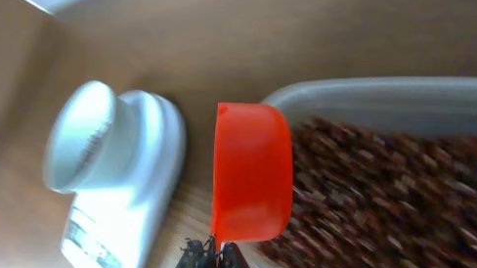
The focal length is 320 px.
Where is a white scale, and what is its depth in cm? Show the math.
Position in the image: (117, 213)
Endpoints: (82, 186), (163, 215)
Size in pixels = √((163 - 82)² + (215 - 186)²) = 86 px
Real size ≈ 8.4 cm
Depth = focal length × real size / size in pixels = 320 × 8.4 / 86 = 31.3 cm
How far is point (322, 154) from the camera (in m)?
0.188
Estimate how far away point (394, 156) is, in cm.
17.0
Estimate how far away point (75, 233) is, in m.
0.397
